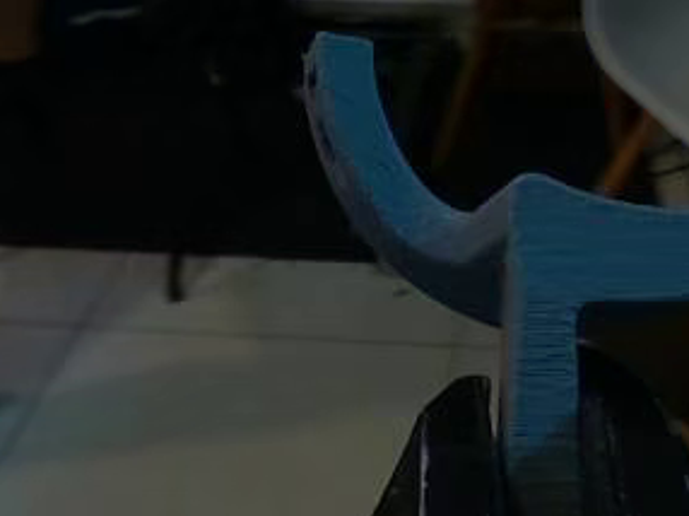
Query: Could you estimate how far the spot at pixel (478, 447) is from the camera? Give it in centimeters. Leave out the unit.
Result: 8.5
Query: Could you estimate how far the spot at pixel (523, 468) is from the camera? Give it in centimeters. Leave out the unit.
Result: 8.4
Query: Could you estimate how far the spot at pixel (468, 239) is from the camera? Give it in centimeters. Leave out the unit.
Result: 10.8
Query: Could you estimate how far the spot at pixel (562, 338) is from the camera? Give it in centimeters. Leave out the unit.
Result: 8.7
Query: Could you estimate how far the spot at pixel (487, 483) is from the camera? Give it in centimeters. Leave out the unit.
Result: 8.0
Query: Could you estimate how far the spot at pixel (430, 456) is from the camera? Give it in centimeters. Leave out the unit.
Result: 8.6
